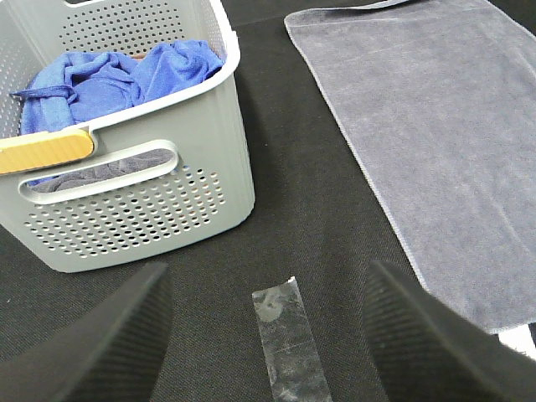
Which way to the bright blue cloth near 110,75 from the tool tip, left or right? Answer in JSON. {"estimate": "left"}
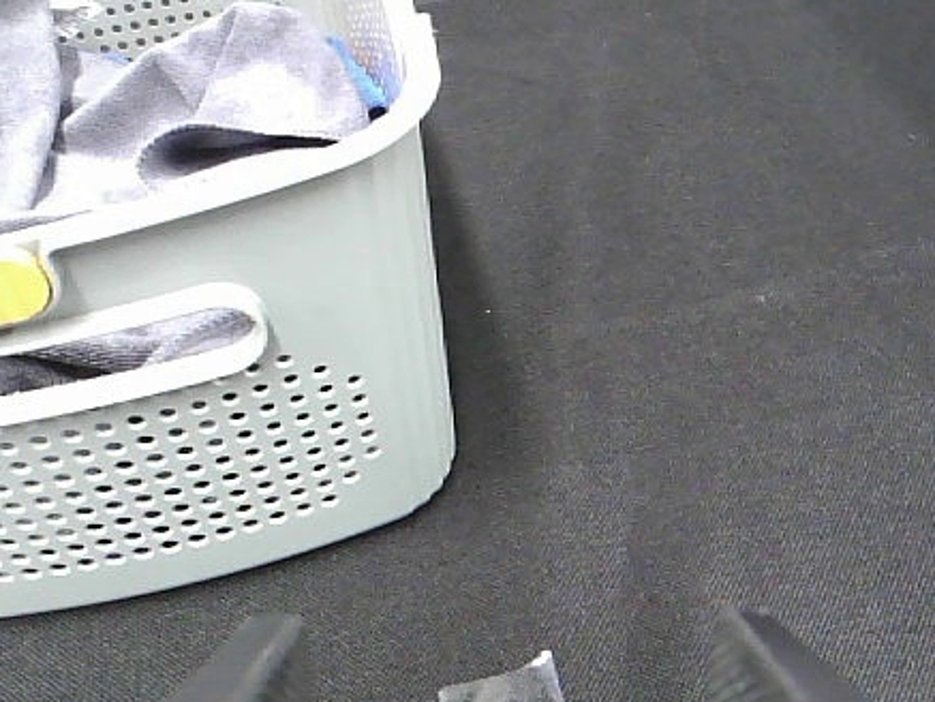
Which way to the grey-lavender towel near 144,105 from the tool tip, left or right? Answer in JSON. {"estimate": "left"}
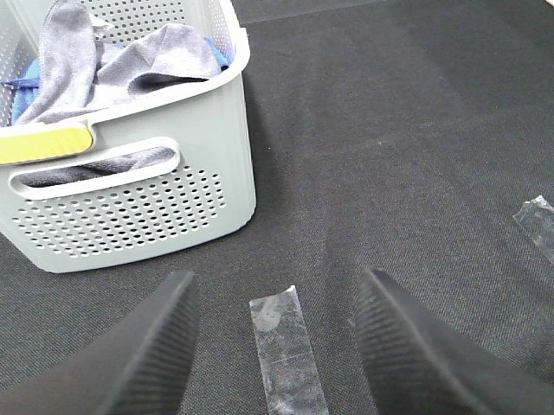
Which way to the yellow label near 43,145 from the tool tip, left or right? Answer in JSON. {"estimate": "left"}
